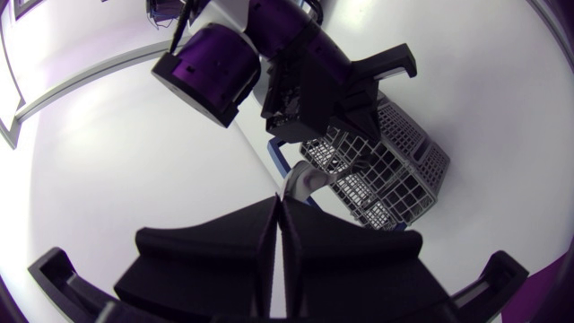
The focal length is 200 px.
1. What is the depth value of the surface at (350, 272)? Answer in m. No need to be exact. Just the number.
0.04
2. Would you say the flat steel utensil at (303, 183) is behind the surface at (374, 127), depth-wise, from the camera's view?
no
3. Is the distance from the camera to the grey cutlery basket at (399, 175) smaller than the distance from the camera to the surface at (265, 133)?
yes
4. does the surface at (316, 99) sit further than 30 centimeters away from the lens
no
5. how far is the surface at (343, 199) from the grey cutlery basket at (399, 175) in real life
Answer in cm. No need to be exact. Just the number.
12
